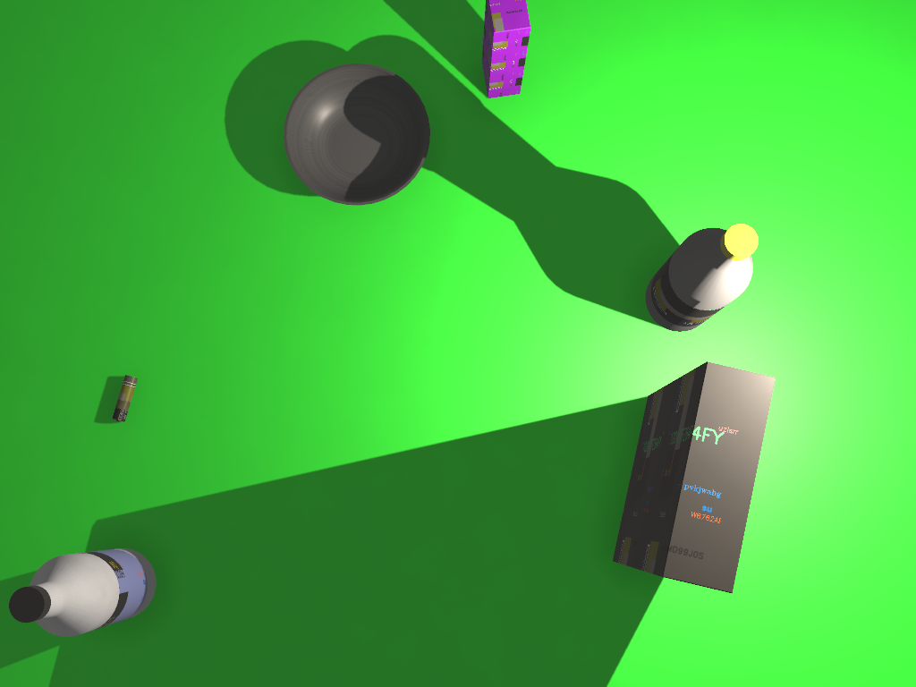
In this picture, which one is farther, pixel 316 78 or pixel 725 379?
pixel 316 78

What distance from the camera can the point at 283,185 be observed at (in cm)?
140.3

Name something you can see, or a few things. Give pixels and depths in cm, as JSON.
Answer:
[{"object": "battery", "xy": [124, 398], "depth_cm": 135.6}]

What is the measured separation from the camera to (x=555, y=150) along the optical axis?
1.410m

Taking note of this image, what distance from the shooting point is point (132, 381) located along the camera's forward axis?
1.360 m

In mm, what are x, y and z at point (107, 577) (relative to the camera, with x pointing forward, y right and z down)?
(1168, -331, 221)

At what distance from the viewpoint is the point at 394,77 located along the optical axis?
1374mm

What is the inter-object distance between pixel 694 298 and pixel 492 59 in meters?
0.333

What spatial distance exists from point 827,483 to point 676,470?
1.175 ft

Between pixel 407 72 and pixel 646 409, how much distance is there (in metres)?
0.470

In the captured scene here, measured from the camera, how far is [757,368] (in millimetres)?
1378

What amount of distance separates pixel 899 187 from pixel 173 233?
0.824 meters

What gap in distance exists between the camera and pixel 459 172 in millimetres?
1406

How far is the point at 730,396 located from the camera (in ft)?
3.446

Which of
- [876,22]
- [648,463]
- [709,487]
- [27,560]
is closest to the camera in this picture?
[709,487]

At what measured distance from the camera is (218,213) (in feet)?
4.589

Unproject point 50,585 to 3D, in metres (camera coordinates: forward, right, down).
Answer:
(1.087, -0.358, 0.213)

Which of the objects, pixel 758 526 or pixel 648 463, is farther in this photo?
pixel 758 526
